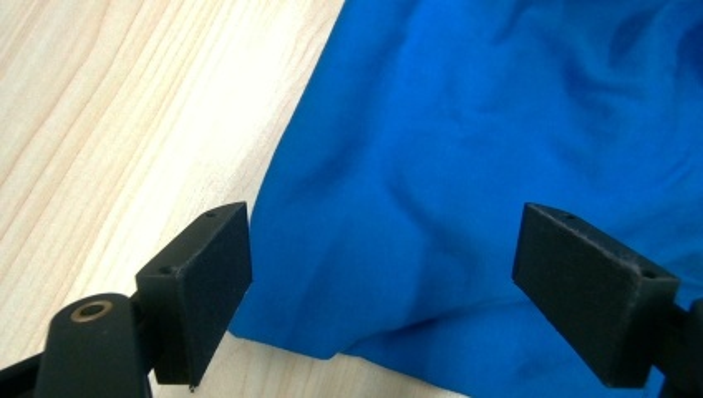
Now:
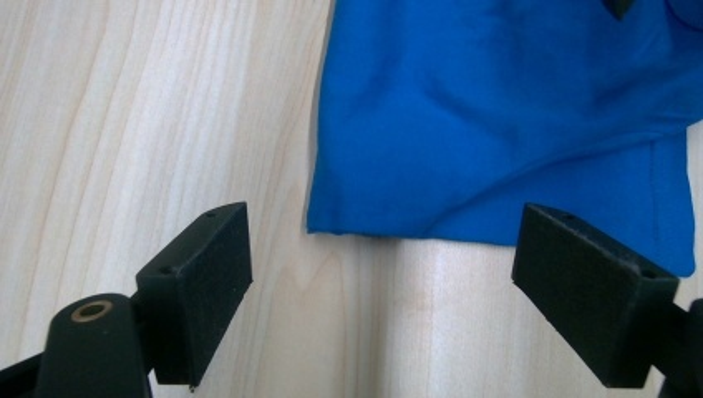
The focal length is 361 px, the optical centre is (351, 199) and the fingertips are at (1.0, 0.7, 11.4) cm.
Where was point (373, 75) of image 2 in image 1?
[331, 157]
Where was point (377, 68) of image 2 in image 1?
[336, 151]
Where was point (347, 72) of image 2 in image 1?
[301, 149]
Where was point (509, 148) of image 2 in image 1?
[462, 277]
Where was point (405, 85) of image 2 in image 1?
[364, 175]
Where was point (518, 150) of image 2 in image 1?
[472, 281]
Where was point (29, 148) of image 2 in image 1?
out of view
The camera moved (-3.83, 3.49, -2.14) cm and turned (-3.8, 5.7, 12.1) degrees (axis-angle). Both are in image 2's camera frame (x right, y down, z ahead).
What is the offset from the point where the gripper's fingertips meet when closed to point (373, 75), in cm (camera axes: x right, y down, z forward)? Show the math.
Match in image 1: (331, 157)
Lens distortion: small
Corrected for the turn = (331, 157) rotated by (3.8, -5.7, -12.1) degrees = (283, 141)
Parallax in x = 283 − 373 = -90 px
Pixels from centre = 283 − 351 = -68 px
Depth = (focal length × move right − pixels from centre × move ahead) ÷ parallax = (361 × (-3.83) − (-68) × (-2.14)) ÷ (-90) = (-1382.63 − 145.52) ÷ (-90) = -1528.15 ÷ (-90) = 17.0 cm
Right of the camera = (x − centre x) × depth ÷ focal length = (373 − 351) × 17.0 ÷ 361 = 1.0 cm
Down from the camera = (y − centre y) × depth ÷ focal length = (75 − 199) × 17.0 ÷ 361 = -5.8 cm
Offset = (right, down, depth) − fingertips = (1.0, -5.8, 17.0) − (1.0, 0.7, 11.4) = (0.0, -6.5, 5.6) cm
Is that point where the fingertips would close? no
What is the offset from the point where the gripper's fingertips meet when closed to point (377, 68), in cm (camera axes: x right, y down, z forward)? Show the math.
Match in image 1: (336, 151)
Lens distortion: small
Corrected for the turn = (336, 151) rotated by (3.8, -5.7, -12.1) degrees = (287, 134)
Parallax in x = 287 − 377 = -90 px
Pixels from centre = 287 − 351 = -64 px
Depth = (focal length × move right − pixels from centre × move ahead) ÷ parallax = (361 × (-3.83) − (-64) × (-2.14)) ÷ (-90) = (-1382.63 − 136.96) ÷ (-90) = -1519.59 ÷ (-90) = 16.9 cm
Right of the camera = (x − centre x) × depth ÷ focal length = (377 − 351) × 16.9 ÷ 361 = 1.2 cm
Down from the camera = (y − centre y) × depth ÷ focal length = (68 − 199) × 16.9 ÷ 361 = -6.1 cm
Offset = (right, down, depth) − fingertips = (1.2, -6.1, 16.9) − (1.0, 0.7, 11.4) = (0.2, -6.8, 5.5) cm
Is that point where the fingertips would close? no
